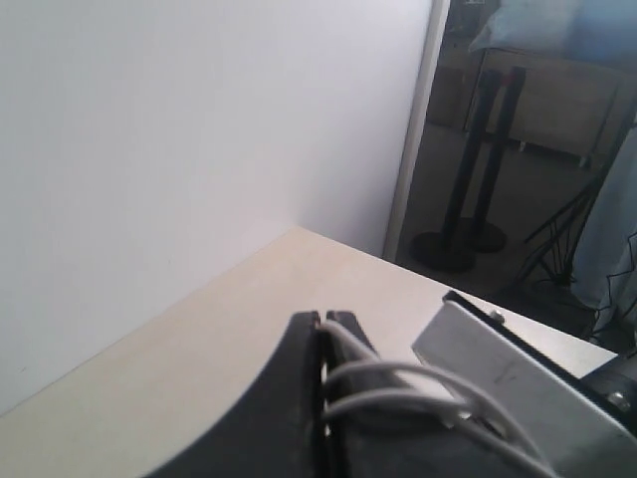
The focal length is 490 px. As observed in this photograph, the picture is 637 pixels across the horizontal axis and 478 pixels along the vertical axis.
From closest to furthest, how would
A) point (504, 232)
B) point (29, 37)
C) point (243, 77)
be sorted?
point (29, 37) < point (243, 77) < point (504, 232)

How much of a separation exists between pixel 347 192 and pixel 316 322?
1064 mm

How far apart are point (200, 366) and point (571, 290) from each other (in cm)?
201.7

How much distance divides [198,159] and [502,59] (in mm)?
3307

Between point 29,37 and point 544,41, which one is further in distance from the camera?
point 544,41

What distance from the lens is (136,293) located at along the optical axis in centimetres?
66.3

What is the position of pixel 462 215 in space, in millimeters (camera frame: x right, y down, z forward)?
(835, -7, 2814)

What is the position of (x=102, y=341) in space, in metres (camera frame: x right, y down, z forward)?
(-0.277, 0.160, 0.638)

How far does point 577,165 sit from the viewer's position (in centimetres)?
359.7

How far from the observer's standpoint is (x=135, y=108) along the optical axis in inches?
22.08

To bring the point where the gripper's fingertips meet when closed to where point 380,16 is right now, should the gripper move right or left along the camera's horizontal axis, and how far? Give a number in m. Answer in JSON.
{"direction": "right", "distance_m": 0.129}

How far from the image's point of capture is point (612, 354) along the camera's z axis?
2.437ft

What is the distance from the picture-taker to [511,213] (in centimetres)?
296.4

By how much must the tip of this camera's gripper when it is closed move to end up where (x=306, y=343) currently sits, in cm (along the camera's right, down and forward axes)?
(-0.4, -0.7, -2.2)

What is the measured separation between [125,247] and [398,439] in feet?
1.988

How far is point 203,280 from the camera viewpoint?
783 mm

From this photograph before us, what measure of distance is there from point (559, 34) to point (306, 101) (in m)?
3.050

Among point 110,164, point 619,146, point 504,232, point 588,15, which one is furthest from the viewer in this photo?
point 588,15

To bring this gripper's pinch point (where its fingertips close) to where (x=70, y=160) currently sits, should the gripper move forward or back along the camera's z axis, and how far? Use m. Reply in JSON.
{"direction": "forward", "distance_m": 0.392}

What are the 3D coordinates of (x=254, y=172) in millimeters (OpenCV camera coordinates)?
(-103, -72, 804)

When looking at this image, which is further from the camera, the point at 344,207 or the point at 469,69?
the point at 469,69

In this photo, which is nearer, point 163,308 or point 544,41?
point 163,308

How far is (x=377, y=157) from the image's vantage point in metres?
1.261

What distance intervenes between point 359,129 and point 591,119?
290.0cm

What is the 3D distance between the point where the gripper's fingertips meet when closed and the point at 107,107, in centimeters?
49.1

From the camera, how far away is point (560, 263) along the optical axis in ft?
7.459

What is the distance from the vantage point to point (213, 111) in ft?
2.206
